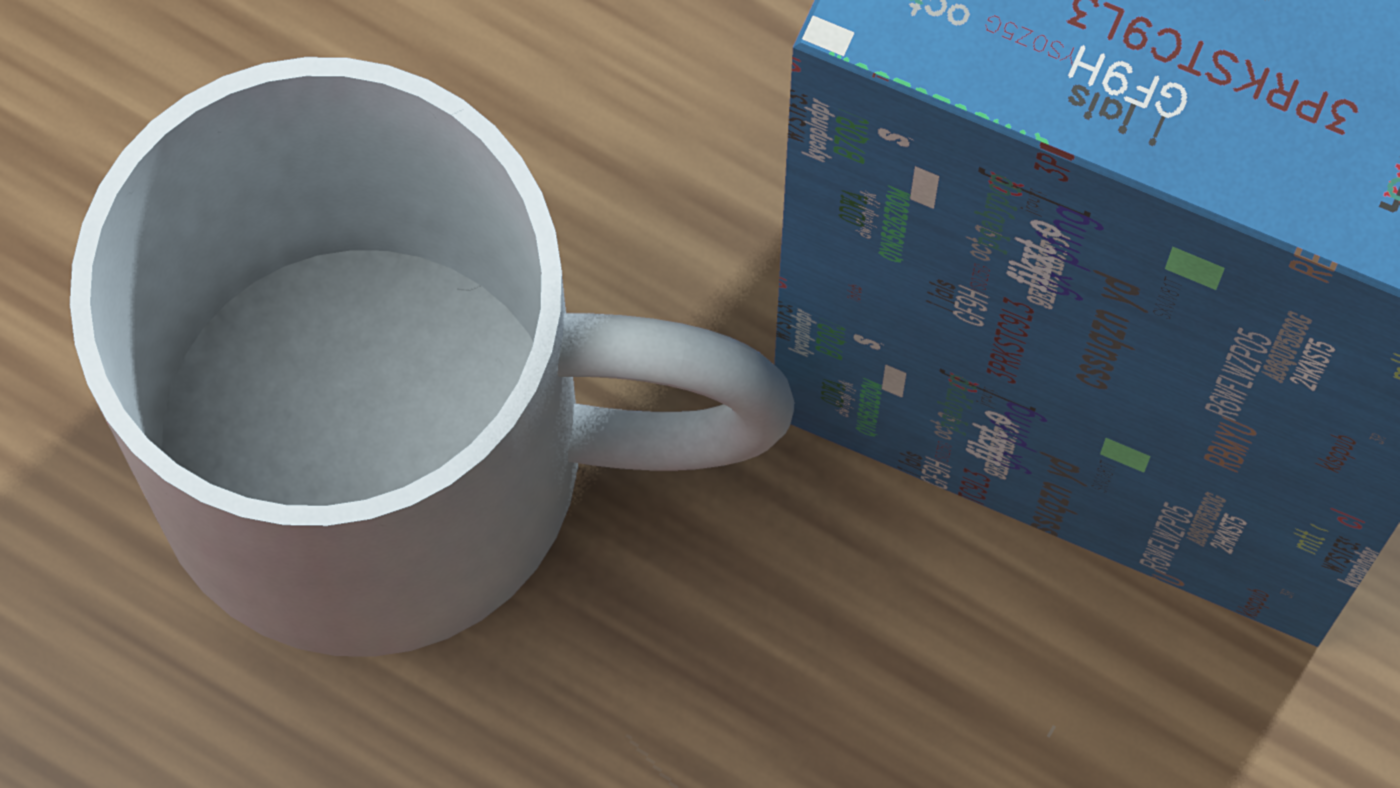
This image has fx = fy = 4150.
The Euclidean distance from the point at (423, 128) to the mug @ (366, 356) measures 75 millimetres.
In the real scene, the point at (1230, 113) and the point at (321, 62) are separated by 162 millimetres, point to point.
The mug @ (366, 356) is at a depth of 722 millimetres.
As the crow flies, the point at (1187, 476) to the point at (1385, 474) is 49 millimetres.
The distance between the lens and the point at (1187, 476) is 652 millimetres.
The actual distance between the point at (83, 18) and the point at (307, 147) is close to 88 millimetres.
